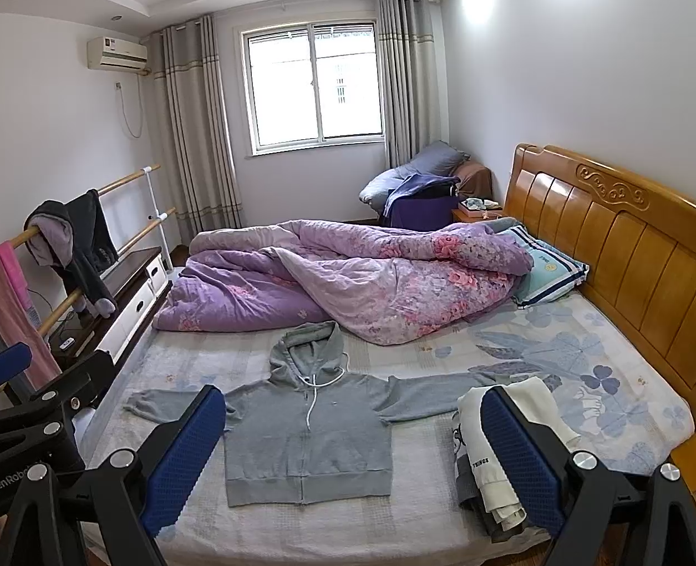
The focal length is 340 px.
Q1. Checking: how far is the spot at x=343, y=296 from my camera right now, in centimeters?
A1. Around 122.3 cm.

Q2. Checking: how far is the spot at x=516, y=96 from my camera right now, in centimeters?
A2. Around 175.3 cm.

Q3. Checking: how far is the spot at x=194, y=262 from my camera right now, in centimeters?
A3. Around 158.2 cm.

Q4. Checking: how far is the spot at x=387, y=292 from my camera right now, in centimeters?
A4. Around 121.2 cm.

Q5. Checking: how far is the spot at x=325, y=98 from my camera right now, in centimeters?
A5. Around 292.1 cm.

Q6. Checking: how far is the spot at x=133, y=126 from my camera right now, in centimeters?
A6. Around 239.8 cm.

